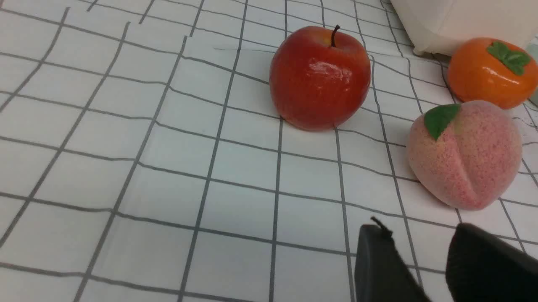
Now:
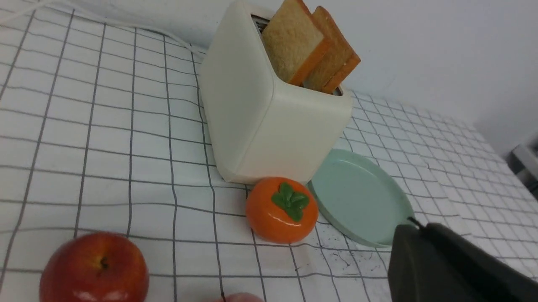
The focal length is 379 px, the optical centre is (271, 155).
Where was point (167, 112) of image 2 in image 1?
[351, 0]
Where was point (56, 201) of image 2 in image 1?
[265, 41]
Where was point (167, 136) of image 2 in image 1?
[353, 16]
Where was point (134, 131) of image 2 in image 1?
[323, 8]
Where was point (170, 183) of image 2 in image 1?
hidden
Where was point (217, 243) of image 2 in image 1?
[418, 100]
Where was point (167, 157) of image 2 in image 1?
[356, 31]
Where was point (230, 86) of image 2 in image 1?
out of view
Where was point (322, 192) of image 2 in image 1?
hidden
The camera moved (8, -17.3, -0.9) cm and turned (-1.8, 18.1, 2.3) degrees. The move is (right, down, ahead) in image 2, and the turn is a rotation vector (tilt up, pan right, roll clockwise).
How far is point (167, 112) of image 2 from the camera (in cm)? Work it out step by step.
In image 1: (351, 0)
Lens distortion: small
With the camera's turn undone = (351, 0) rotated by (1.8, -18.1, -2.3) degrees = (224, -13)
Disparity in y = -13 − 112 = -125 px
Pixels from centre = -13 − 155 = -168 px
Depth = (focal length × move down − pixels from centre × move ahead) / disparity = (379 × (-17.3) − (-168) × (-0.9)) / (-125) = (-6556.7 − 151.2) / (-125) = -6707.9 / (-125) = 53.7 cm
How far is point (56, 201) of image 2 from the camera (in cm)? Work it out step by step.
In image 1: (265, 41)
Lens distortion: small
With the camera's turn undone = (265, 41) rotated by (1.8, -18.1, -2.3) degrees = (134, 23)
Disparity in y = 23 − 201 = -178 px
Pixels from centre = 23 − 155 = -132 px
Depth = (focal length × move down − pixels from centre × move ahead) / disparity = (379 × (-17.3) − (-132) × (-0.9)) / (-178) = (-6556.7 − 118.8) / (-178) = -6675.5 / (-178) = 37.5 cm
